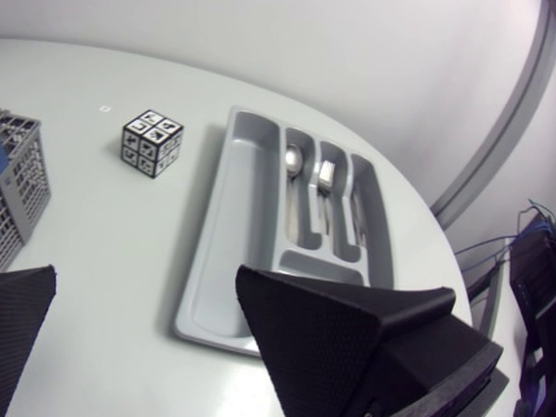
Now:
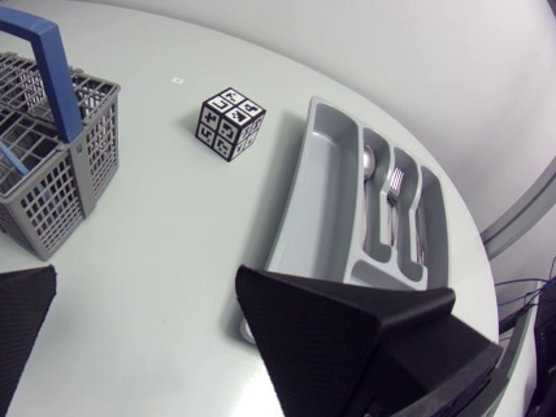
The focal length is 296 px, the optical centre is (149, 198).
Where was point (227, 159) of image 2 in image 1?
[152, 176]
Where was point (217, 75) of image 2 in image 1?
[140, 99]
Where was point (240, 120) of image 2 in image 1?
[158, 138]
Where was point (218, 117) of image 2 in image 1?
[138, 138]
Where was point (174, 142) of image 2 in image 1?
[102, 166]
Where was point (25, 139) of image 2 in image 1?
out of view
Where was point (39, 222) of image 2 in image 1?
out of view
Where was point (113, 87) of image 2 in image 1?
[35, 123]
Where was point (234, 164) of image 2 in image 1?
[159, 180]
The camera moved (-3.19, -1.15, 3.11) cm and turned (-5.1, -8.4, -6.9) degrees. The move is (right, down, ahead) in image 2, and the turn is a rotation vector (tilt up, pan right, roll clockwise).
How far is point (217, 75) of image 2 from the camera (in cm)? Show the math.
In image 1: (140, 99)
Lens distortion: too large to triangulate
Depth by eye ≈ 48.5 cm
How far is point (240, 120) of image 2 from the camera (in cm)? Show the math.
In image 1: (158, 138)
Lens distortion: too large to triangulate
Depth by eye ≈ 32.7 cm
